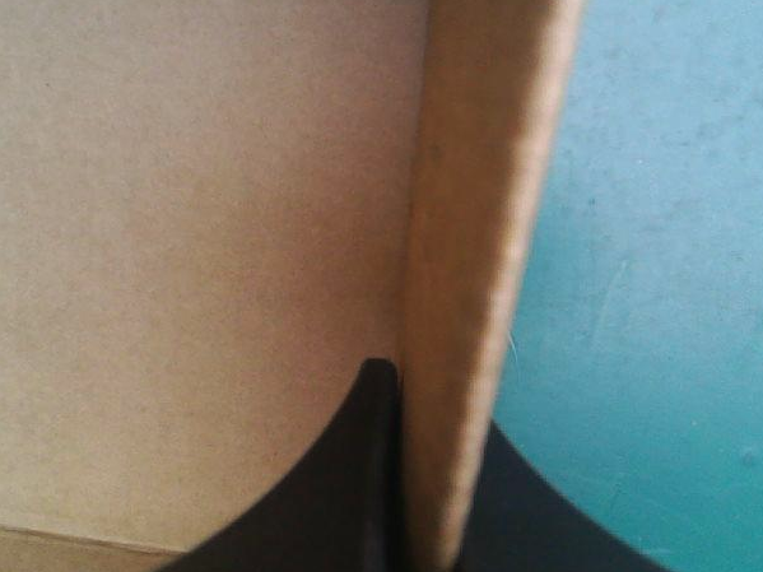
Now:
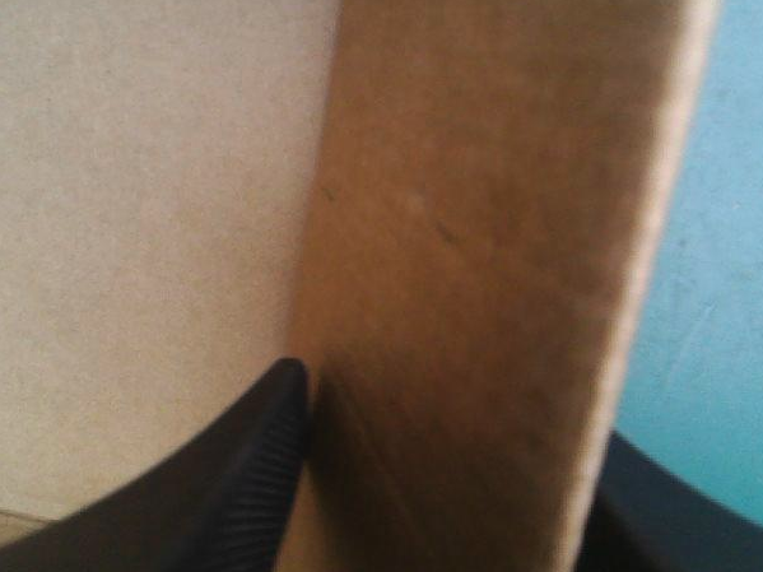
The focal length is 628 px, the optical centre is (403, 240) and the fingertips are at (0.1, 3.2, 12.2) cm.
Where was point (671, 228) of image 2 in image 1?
[580, 188]
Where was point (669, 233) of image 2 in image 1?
[577, 193]
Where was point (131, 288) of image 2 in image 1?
[98, 299]
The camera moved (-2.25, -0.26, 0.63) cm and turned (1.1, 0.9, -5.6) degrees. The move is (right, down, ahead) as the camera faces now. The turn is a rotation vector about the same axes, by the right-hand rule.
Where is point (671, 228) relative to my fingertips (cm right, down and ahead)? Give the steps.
Match in image 1: (580, 188)
Lens distortion: small
With the camera's turn undone = (580, 188) rotated by (-1.1, -0.9, 5.6) degrees = (573, 217)
Parallax in x = 573 - 671 = -98 px
Pixels from centre = 573 - 403 = 170 px
Depth = (focal length * move right - pixels from centre * move ahead) / parallax = (628 * (-2.25) - 170 * 0.63) / (-98) = (-1413 - 107.1) / (-98) = -1520.1 / (-98) = 15.5 cm
Right of the camera = (x - centre x) * depth / focal length = (671 - 403) * 15.5 / 628 = 6.6 cm
Down from the camera = (y - centre y) * depth / focal length = (228 - 240) * 15.5 / 628 = -0.3 cm
Offset = (right, down, depth) - fingertips = (6.6, -0.3, 15.5) - (0.1, 3.2, 12.2) = (6.5, -3.5, 3.3) cm
Would the fingertips close on that exact spot? no
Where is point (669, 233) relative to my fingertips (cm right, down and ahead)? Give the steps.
Match in image 1: (577, 193)
Lens distortion: small
With the camera's turn undone = (577, 193) rotated by (-1.1, -0.9, 5.6) degrees = (569, 222)
Parallax in x = 569 - 669 = -100 px
Pixels from centre = 569 - 403 = 166 px
Depth = (focal length * move right - pixels from centre * move ahead) / parallax = (628 * (-2.25) - 166 * 0.63) / (-100) = (-1413 - 104.58) / (-100) = -1517.58 / (-100) = 15.2 cm
Right of the camera = (x - centre x) * depth / focal length = (669 - 403) * 15.2 / 628 = 6.4 cm
Down from the camera = (y - centre y) * depth / focal length = (233 - 240) * 15.2 / 628 = -0.2 cm
Offset = (right, down, depth) - fingertips = (6.4, -0.2, 15.2) - (0.1, 3.2, 12.2) = (6.3, -3.4, 3.0) cm
Would the fingertips close on that exact spot? no
